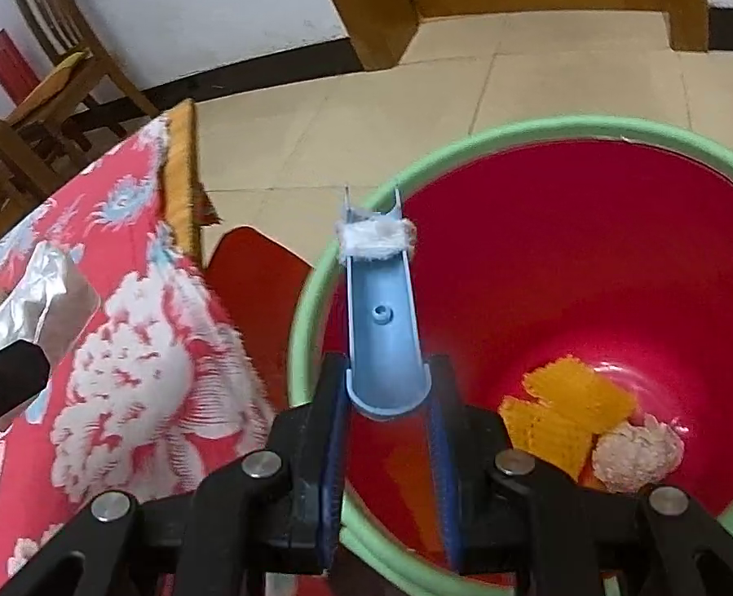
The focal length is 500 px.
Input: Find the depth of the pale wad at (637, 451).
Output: The depth is 323 millimetres.
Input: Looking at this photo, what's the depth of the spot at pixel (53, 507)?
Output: Close to 224 millimetres.
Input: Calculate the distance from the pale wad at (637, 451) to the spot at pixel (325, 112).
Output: roughly 1270 millimetres
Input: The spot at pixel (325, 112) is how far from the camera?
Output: The spot at pixel (325, 112) sits about 1367 millimetres away.
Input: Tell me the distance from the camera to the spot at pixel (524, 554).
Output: Estimated at 66 millimetres.
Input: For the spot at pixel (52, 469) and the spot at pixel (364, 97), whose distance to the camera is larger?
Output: It would be the spot at pixel (364, 97).
